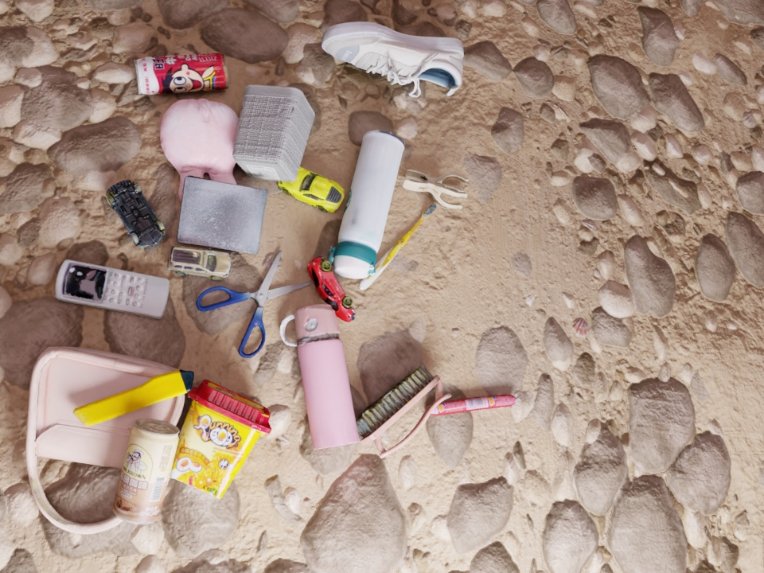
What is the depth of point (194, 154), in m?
1.040
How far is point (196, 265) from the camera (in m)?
1.021
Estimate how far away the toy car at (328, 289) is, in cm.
106.4
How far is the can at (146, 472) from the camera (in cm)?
89.2
